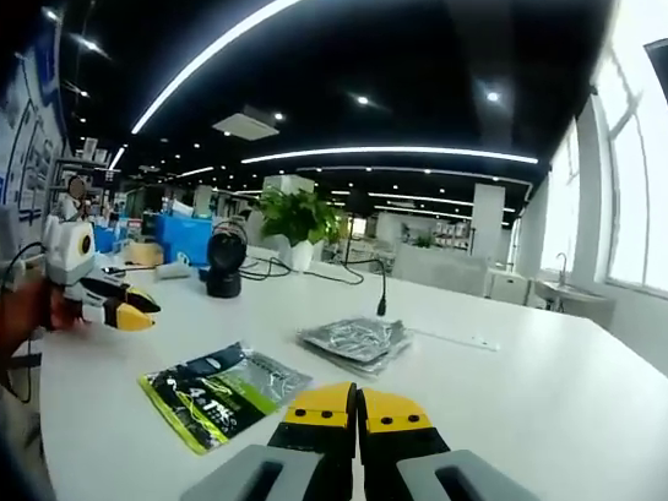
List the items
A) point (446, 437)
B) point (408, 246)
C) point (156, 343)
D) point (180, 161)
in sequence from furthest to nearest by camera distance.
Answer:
point (180, 161)
point (408, 246)
point (156, 343)
point (446, 437)

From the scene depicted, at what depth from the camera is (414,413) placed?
73 millimetres

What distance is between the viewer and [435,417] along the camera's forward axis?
0.205m

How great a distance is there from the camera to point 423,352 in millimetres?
371

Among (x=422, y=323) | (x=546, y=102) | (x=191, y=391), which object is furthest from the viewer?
(x=546, y=102)

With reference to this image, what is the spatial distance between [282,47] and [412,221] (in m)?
4.029

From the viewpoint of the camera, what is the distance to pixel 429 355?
13.99 inches

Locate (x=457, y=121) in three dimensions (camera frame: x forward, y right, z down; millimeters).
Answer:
(2987, 1651, -1823)

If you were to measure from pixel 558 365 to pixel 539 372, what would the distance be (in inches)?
2.67

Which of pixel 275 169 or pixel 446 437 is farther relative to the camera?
pixel 275 169

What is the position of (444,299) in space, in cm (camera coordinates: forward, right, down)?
(78.5, 35.9, 16.0)

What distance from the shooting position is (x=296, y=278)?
0.832 m

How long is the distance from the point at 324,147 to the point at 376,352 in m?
4.947

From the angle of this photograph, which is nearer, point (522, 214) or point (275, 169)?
point (522, 214)

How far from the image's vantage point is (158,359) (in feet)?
0.762

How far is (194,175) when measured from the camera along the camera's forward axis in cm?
603.6

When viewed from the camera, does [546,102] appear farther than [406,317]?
Yes

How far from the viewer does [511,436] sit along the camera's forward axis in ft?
0.513

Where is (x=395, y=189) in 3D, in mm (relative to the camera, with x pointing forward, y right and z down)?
(5366, 1294, -1328)

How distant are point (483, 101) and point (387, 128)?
1607 mm

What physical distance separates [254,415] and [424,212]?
523.7 centimetres

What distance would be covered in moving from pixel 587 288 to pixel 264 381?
232.3 cm

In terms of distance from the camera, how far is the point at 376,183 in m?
5.452
